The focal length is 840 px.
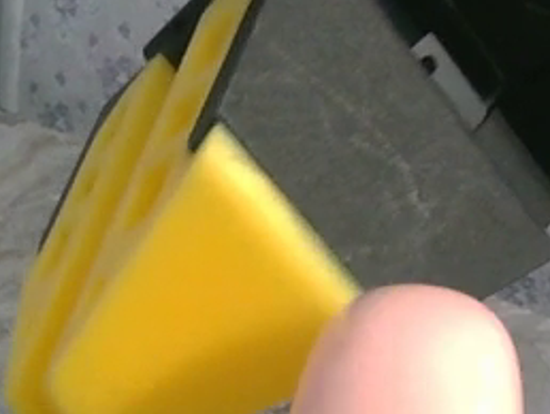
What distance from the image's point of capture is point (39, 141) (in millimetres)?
719

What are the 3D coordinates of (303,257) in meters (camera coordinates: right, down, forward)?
(0.003, 0.006, 0.096)

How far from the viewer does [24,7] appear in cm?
80.7

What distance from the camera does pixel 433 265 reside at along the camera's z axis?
0.11m

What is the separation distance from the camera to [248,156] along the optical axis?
9.5cm

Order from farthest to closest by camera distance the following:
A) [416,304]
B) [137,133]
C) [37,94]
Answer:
[37,94] → [137,133] → [416,304]

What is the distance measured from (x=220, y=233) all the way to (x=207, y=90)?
0.067ft

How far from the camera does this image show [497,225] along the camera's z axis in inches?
4.49

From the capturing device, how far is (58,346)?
10.4cm

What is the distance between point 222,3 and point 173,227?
4.0cm

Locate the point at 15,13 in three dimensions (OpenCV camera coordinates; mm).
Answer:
(-235, -176, 806)

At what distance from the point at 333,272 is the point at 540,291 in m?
0.65

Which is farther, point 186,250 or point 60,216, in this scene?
point 60,216

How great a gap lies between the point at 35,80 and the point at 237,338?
2.554 feet

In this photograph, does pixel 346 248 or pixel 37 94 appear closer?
pixel 346 248

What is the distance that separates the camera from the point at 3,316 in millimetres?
507

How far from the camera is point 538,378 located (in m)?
0.55

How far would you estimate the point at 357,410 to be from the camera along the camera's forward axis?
0.206 ft

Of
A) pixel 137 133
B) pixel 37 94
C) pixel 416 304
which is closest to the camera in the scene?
pixel 416 304

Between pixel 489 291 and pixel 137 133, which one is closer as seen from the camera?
pixel 489 291

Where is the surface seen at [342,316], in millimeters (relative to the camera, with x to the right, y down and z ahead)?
(6, 10, 73)

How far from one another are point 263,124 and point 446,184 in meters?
0.03

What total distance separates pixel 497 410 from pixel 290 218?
38 millimetres
